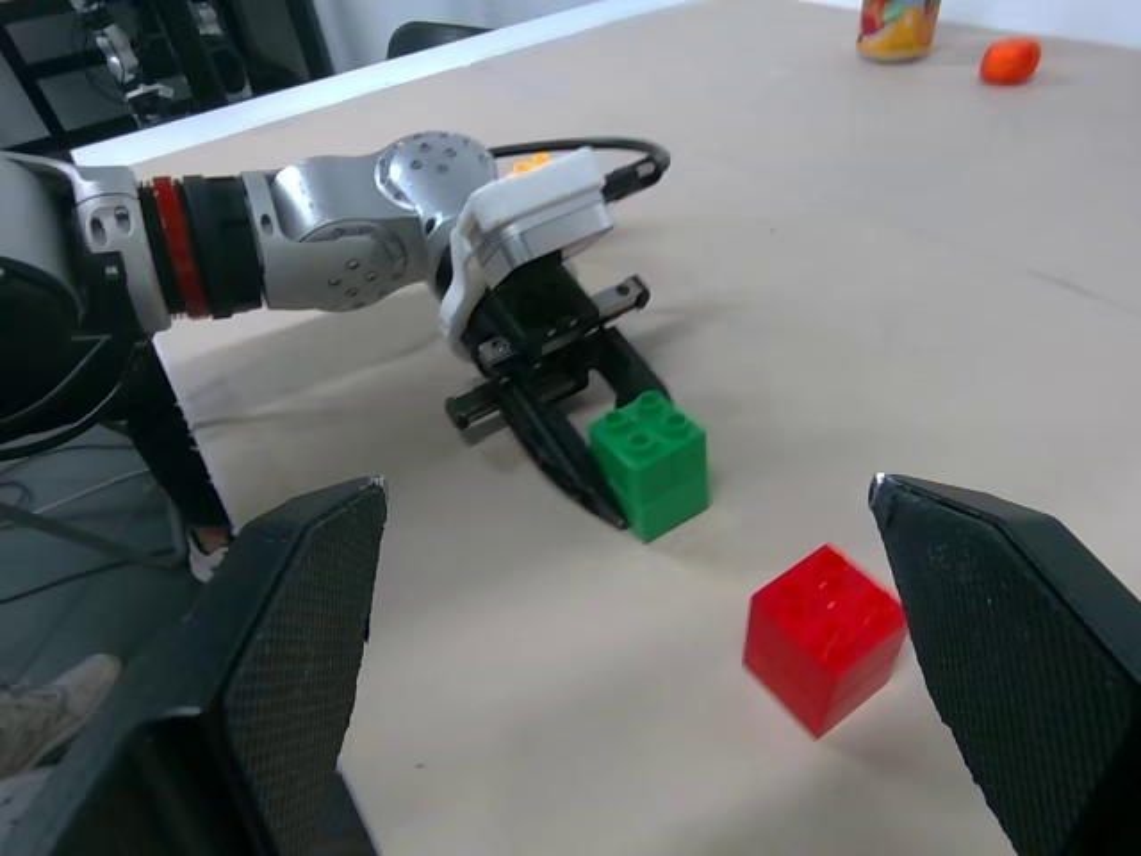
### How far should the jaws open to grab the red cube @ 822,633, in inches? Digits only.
1.7

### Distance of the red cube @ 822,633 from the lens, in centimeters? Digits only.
17.7

